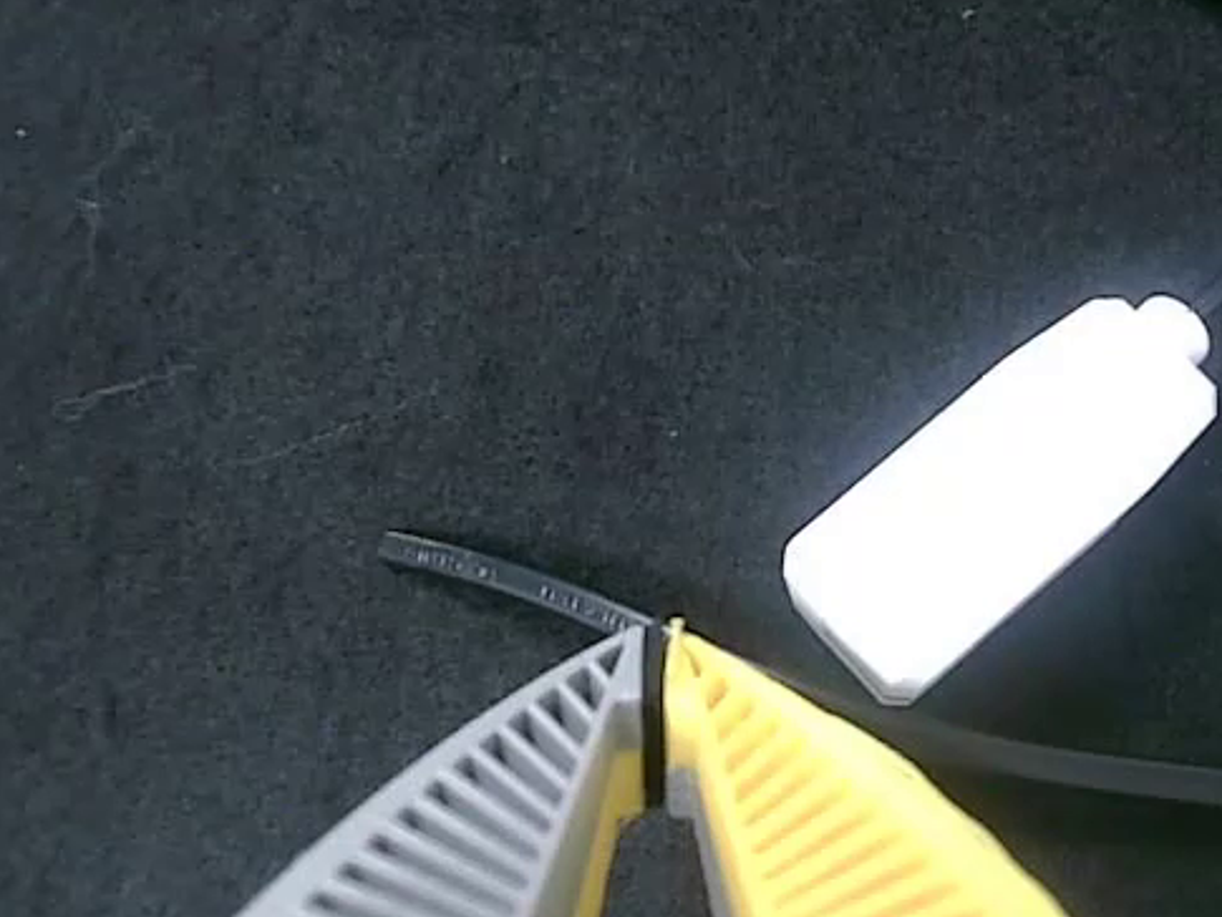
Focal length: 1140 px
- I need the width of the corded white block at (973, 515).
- Around 2.1 cm
